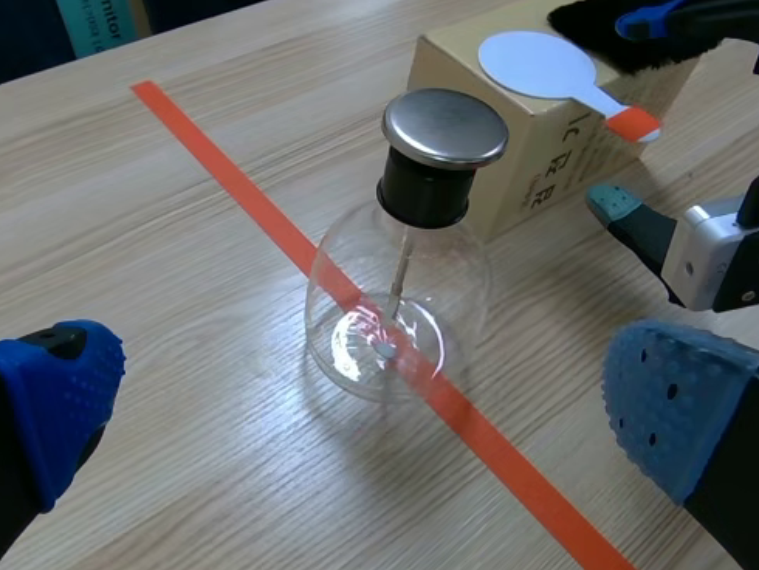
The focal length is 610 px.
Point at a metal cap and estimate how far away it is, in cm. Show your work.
Pixel: (440, 127)
Edges: (384, 114), (506, 144)
Size in the image = √((506 − 384)² + (144 − 114)²) = 126 px
Actual size ≈ 4.7 cm
Depth = focal length × actual size / size in the image = 610 × 4.7 / 126 = 22.8 cm
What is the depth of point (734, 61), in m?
0.557
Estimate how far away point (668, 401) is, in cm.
9.2
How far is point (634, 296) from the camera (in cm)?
39.0
